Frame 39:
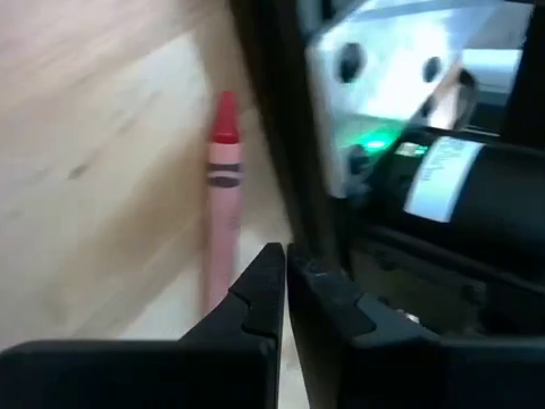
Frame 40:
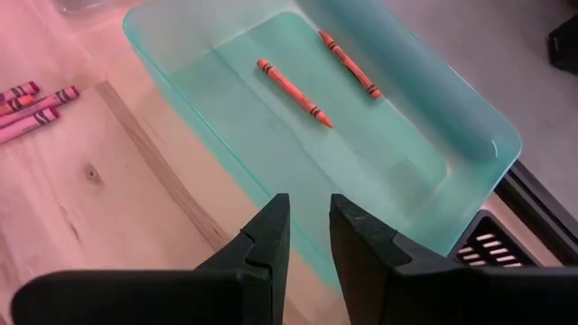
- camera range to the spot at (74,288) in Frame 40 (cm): 3.3
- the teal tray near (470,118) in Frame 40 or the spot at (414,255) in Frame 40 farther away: teal tray near (470,118) in Frame 40
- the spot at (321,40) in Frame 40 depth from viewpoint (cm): 30.3
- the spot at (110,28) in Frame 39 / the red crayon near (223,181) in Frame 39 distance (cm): 4.3
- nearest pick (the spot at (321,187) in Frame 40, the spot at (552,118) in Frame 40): spot at (321,187) in Frame 40
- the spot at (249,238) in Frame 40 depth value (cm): 7.1
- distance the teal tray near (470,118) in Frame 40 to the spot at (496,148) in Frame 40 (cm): 3.1
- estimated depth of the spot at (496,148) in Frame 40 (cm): 23.5
